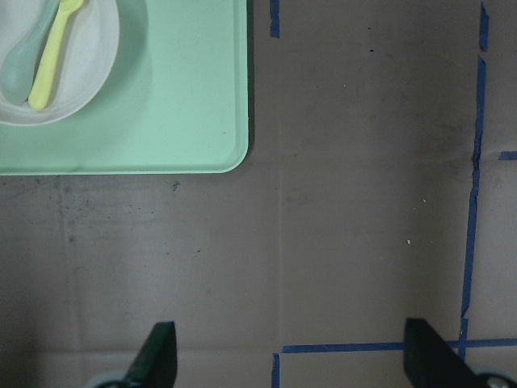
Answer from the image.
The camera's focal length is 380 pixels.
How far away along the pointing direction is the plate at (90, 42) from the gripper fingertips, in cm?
The plate at (90, 42): 27.1cm.
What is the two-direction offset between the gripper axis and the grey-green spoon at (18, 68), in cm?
The gripper should go 27.7cm to the left and 16.7cm up.
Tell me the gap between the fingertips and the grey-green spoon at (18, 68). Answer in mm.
420mm from the fingertips.
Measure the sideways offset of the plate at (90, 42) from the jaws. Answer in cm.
From here, 19.7cm to the left.
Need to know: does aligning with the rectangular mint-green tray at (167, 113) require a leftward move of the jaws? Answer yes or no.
yes
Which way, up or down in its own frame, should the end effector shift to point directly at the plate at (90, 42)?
For pointing at the plate at (90, 42), the required vertical shift in the gripper frame is up.
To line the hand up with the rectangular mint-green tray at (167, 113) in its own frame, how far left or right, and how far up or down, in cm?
Go 11.7cm to the left and 11.8cm up.
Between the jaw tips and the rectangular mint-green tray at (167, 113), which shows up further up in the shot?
The rectangular mint-green tray at (167, 113) is further up in the shot.
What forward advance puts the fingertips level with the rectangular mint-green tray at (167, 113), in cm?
27.7cm.
